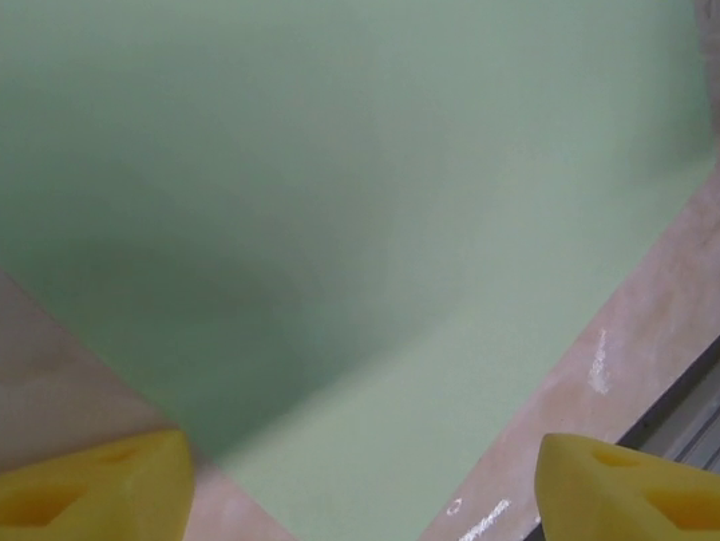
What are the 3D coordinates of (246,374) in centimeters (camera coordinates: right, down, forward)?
(-2.1, 1.9, 9.9)

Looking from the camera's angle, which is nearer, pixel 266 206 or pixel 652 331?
pixel 266 206

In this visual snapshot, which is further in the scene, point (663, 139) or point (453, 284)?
point (663, 139)

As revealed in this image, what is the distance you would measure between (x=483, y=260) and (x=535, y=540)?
111mm

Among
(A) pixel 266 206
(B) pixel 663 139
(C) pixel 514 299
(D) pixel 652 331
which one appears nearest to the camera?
(A) pixel 266 206

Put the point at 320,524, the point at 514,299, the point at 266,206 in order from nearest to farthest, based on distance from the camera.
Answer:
the point at 266,206 < the point at 320,524 < the point at 514,299

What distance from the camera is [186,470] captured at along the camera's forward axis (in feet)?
0.30

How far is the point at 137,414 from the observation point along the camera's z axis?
0.09m

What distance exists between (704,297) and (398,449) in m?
0.17

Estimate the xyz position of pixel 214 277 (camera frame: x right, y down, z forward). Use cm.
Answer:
(-2.5, 0.1, 9.1)

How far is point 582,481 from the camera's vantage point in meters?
0.08

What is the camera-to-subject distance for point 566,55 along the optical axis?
13.6 cm

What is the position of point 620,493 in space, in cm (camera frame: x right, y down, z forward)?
(3.4, 2.9, 6.8)

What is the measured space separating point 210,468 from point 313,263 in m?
0.04

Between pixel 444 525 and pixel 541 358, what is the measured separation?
5.6 centimetres

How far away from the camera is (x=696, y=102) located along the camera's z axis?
0.609 ft

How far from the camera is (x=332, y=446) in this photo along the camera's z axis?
11.6 centimetres

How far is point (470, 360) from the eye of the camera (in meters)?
0.14

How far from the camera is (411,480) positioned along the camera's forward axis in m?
0.14

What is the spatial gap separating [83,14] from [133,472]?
64 millimetres

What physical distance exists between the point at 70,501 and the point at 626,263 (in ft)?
0.56

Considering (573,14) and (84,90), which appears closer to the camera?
(84,90)

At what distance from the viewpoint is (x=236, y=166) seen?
0.09 m
